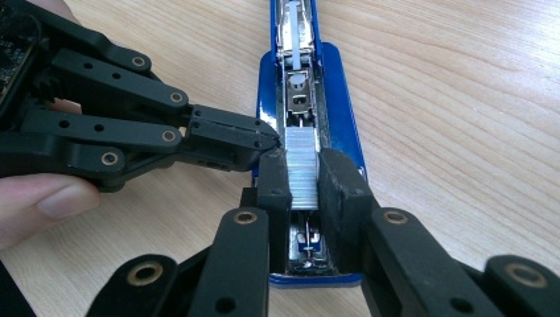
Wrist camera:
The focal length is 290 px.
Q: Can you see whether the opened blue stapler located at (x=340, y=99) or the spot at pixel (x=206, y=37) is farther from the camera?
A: The spot at pixel (x=206, y=37).
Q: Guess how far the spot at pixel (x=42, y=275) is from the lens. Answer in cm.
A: Approx. 15.7 centimetres.
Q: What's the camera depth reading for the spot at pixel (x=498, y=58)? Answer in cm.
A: Approx. 16.0 centimetres.
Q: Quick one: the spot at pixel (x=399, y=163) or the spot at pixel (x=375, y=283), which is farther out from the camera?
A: The spot at pixel (x=399, y=163).
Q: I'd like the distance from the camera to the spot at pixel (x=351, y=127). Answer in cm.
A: Approx. 14.7 centimetres.
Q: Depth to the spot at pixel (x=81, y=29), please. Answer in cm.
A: Approx. 10.8 centimetres.
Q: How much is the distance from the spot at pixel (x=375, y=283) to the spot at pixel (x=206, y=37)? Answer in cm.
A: Approx. 19.6 centimetres.
